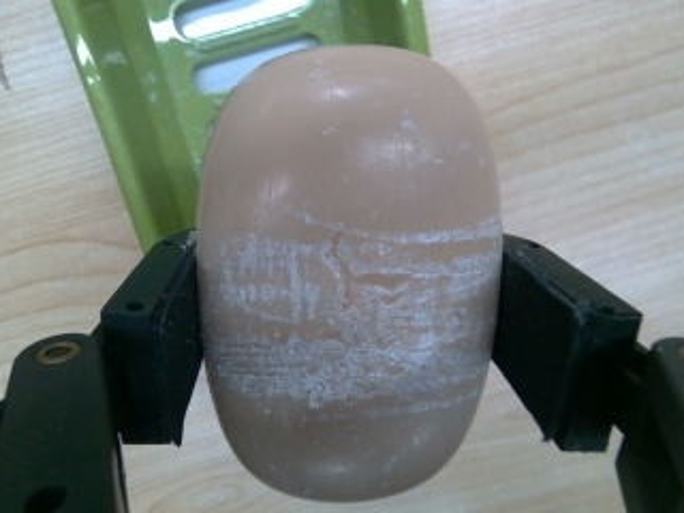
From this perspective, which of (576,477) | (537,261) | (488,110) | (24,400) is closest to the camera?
(24,400)

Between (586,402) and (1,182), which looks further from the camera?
(1,182)

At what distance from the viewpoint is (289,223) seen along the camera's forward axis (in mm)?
67

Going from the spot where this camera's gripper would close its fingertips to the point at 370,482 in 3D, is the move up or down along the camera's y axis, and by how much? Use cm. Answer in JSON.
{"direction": "down", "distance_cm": 3.1}

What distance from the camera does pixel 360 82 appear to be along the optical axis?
0.068 metres

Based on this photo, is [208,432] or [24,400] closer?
[24,400]

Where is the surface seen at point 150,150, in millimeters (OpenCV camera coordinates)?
(-58, -32, 136)

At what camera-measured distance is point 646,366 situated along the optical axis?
0.069 m

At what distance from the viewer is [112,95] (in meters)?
0.120

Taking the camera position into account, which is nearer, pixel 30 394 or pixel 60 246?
pixel 30 394

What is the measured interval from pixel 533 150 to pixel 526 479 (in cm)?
14.6

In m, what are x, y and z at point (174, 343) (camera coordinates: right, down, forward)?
(-0.026, 0.013, 0.070)

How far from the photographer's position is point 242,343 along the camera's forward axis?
0.238 ft

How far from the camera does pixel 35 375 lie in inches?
2.29

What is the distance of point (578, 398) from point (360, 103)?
53 millimetres

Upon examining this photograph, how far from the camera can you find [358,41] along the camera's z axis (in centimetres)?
14.9

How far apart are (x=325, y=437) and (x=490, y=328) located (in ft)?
0.109

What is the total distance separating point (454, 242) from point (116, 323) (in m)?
0.051

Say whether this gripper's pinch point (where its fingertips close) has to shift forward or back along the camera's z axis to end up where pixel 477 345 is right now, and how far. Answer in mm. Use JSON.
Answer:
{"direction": "back", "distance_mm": 35}

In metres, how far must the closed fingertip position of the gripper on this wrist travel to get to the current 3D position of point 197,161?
0.071

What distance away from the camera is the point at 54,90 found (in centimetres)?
14.9

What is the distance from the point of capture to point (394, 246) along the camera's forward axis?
69 millimetres

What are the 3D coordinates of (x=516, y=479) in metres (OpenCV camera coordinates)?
(0.078, 0.101, 0.216)

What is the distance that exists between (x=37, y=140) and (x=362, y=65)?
0.138 meters

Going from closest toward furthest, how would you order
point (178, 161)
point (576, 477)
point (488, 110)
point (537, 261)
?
point (537, 261) < point (178, 161) < point (488, 110) < point (576, 477)

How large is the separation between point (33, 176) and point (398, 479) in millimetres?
157

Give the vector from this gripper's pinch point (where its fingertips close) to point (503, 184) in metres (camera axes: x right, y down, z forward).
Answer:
(0.060, -0.034, 0.061)
